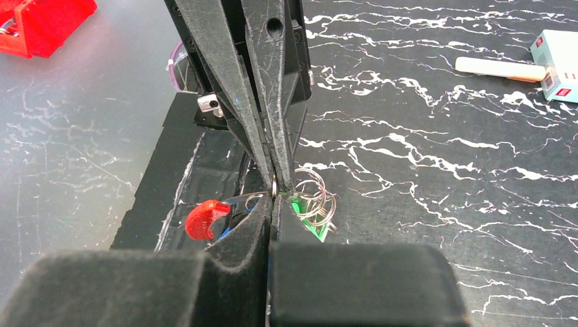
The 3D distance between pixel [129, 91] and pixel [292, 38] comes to 371 millimetres.
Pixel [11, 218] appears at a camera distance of 348 millimetres.
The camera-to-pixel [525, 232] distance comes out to 323 millimetres.
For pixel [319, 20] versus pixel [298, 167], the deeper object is pixel [319, 20].
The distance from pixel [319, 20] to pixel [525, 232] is 432 millimetres.
